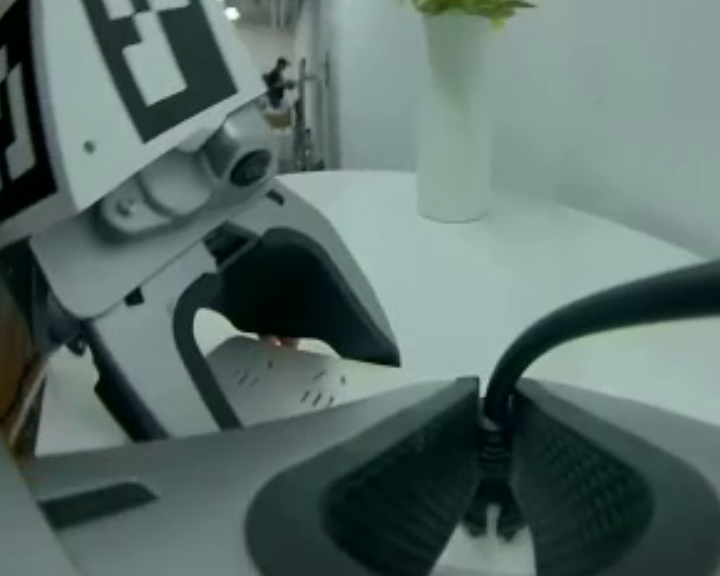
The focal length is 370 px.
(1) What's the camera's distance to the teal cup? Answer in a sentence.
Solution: The camera can't see the teal cup from here.
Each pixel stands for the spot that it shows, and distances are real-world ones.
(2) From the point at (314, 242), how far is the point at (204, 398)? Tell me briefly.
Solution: Roughly 3 inches in a straight line.
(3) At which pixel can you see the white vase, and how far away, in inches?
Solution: (453, 147), 15 inches
